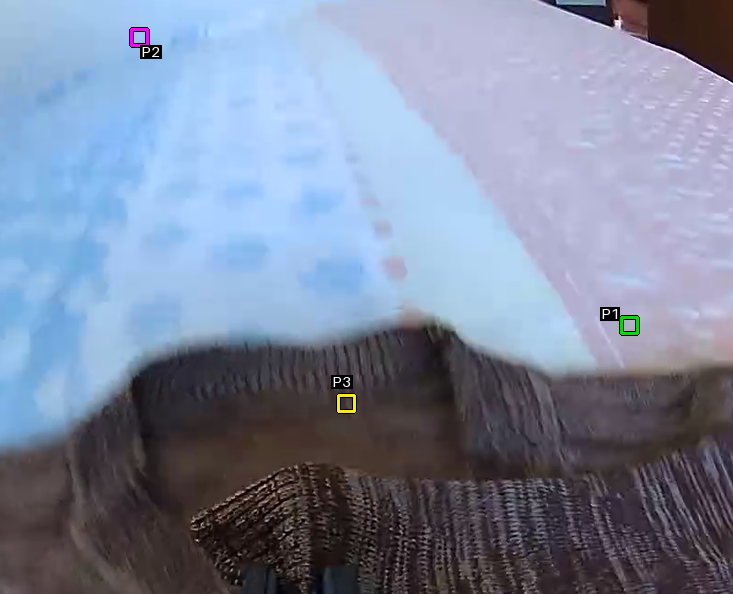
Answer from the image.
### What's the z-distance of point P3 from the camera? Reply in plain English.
The distance from the camera to point P3 is 18.5 cm.

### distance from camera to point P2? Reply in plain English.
The distance from the camera to point P2 comes out to 177.9 cm.

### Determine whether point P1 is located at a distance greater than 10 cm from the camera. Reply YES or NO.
YES.

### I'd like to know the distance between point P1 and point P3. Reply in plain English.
Taking depth into account, point P1 and point P3 are 12.2 cm apart.

